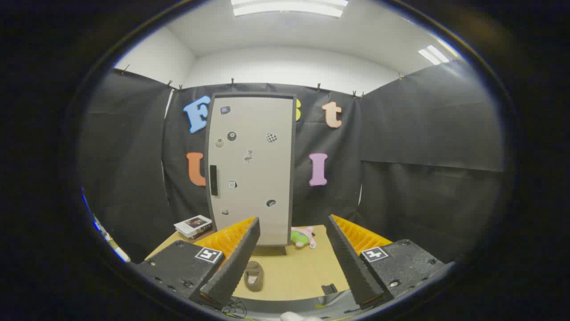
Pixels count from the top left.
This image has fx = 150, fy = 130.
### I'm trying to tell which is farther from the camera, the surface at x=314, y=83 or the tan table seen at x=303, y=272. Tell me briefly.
The surface at x=314, y=83 is the more distant one.

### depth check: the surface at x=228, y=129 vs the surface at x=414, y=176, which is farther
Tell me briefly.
The surface at x=414, y=176 is farther.

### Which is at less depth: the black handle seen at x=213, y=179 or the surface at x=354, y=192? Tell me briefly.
The black handle seen at x=213, y=179.

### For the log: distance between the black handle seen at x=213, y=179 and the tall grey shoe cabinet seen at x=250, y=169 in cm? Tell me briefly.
I get 17 cm.

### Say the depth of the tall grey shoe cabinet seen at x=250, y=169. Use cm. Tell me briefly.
It's about 59 cm away.

